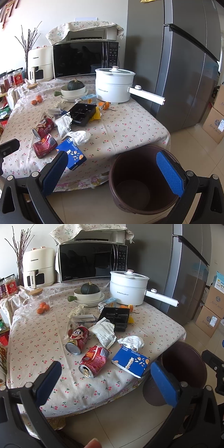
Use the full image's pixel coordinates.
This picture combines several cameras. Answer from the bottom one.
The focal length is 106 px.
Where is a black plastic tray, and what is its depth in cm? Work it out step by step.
Pixel: (115, 317)
Endpoints: (98, 318), (128, 320)
Apparent span = sqrt((128 - 98)^2 + (320 - 318)^2) = 30 px
Actual span: about 12.1 cm
Depth = focal length * actual span / apparent span = 106 * 12.1 / 30 = 42.8 cm
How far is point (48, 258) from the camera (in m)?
0.480
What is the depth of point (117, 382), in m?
0.261
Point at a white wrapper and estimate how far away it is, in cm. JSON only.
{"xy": [104, 331], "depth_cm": 34.3}
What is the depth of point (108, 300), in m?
0.504
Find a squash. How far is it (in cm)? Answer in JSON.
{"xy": [89, 292], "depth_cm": 51.4}
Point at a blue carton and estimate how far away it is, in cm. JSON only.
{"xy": [130, 362], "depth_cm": 26.7}
